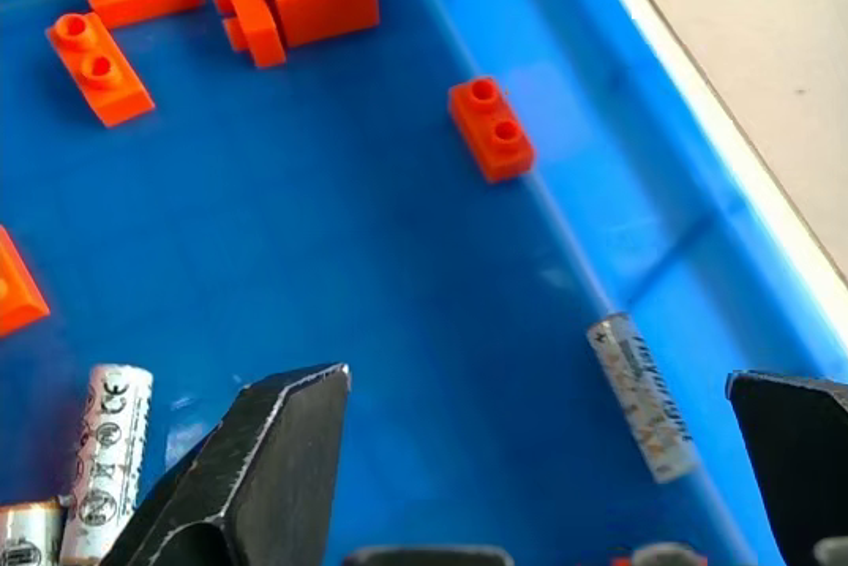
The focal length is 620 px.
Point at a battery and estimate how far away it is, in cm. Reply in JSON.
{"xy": [643, 397], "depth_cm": 16.4}
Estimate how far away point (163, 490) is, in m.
0.063
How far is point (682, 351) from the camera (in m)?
0.179
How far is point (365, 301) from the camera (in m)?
0.173
